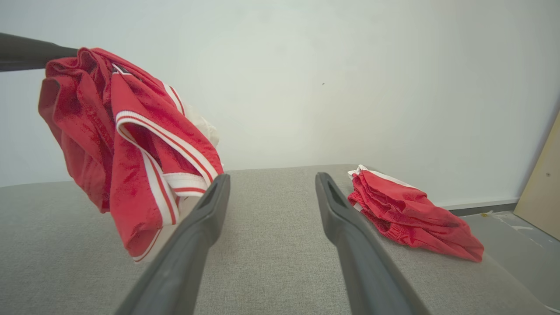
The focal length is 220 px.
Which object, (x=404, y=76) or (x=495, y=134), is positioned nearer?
(x=404, y=76)

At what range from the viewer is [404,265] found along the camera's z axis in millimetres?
267

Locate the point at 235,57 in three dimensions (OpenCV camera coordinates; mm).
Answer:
(-125, -323, 590)

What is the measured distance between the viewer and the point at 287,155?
70.5 cm

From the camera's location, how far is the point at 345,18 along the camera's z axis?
1.873 ft

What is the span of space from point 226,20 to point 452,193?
0.969 meters

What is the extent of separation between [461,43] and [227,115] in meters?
0.729

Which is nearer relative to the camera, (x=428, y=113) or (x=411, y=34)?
(x=411, y=34)

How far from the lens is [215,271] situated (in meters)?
0.261

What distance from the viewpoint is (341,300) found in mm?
230

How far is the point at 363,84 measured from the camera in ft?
2.096

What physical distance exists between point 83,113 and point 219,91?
470 millimetres

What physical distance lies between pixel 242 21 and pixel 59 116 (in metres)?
0.528

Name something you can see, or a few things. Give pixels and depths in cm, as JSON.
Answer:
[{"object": "garment", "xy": [131, 144], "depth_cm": 19.6}]

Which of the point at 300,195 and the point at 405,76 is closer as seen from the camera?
the point at 300,195

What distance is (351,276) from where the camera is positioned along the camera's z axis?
0.226ft

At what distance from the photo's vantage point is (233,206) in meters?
0.374

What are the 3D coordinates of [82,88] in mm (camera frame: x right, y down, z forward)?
(-174, -75, 180)
